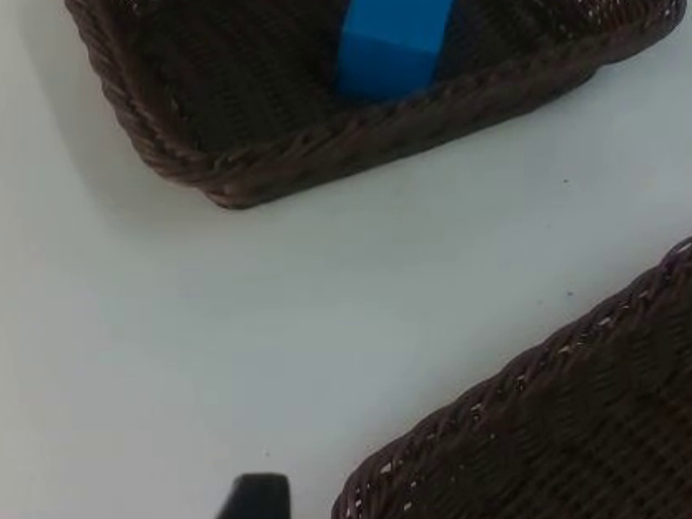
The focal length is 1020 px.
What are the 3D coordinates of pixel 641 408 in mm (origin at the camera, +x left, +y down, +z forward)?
(-133, 67, 466)

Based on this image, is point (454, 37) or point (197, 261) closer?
point (197, 261)

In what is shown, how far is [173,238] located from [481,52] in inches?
7.93

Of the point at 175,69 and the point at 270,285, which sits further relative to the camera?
the point at 175,69

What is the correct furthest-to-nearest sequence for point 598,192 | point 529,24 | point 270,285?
point 529,24 → point 598,192 → point 270,285

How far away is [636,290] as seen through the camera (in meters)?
0.438

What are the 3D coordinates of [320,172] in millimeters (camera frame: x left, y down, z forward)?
(13, -44, 509)

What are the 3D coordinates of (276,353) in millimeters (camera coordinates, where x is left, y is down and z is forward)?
(33, 45, 481)

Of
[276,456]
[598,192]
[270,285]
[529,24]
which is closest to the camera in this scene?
[276,456]

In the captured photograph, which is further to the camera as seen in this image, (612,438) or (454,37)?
(454,37)

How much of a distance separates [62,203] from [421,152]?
0.191 meters

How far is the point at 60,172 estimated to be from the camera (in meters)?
0.531

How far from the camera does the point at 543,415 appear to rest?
0.429 meters

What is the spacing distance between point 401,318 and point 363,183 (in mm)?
83

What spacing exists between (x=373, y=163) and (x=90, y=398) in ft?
0.613

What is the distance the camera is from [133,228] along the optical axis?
514 mm

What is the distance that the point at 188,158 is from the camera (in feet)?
1.476

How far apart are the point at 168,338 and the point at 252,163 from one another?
0.095 meters

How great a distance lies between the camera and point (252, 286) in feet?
1.640

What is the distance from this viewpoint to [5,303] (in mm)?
487

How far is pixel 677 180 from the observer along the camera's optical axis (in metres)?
0.551

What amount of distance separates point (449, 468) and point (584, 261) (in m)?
0.161

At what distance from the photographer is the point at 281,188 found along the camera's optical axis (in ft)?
1.683
